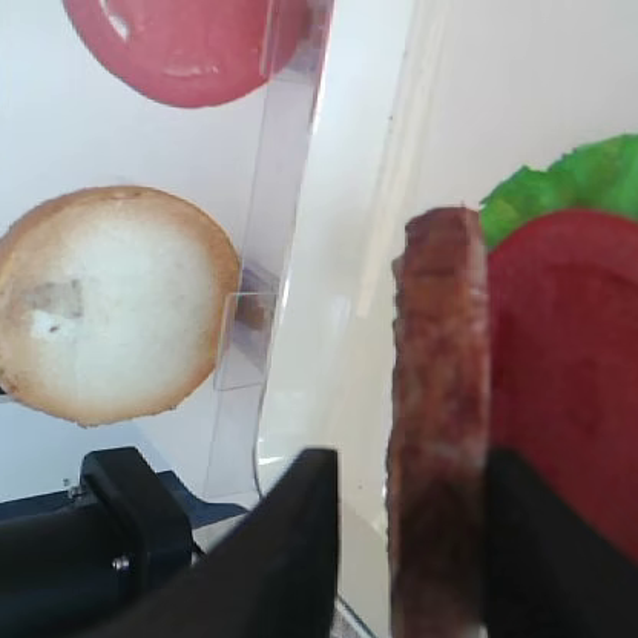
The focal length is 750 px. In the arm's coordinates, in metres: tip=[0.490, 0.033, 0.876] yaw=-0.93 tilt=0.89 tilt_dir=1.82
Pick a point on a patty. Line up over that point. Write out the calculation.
Patty: pixel (439, 460)
Spot straight below the gripper: (600, 451)
Gap right in the picture ≈ 0.015 m (as if seen from straight overhead; perspective puts the point's pixel left of the landing spot)
Gap up in the picture ≈ 0.010 m
Picture right, in the arm's axes = (cos(yaw), sin(yaw)) = (cos(-0.93), sin(-0.93)) = (0.598, -0.802)
Picture up, in the arm's axes = (-sin(yaw), cos(yaw)) = (0.802, 0.598)
Move = gap right · picture right + gap up · picture up = 0.015 · (0.598, -0.802) + 0.010 · (0.802, 0.598) = (0.017, -0.006) m
Goal = tip + move = (0.490, 0.033) + (0.017, -0.006) = (0.507, 0.027) m
Length of the move = √(0.017² + (-0.006)²) = 0.018 m
Already lined up (within 0.02 m)? 0.018 < 0.02, so yes
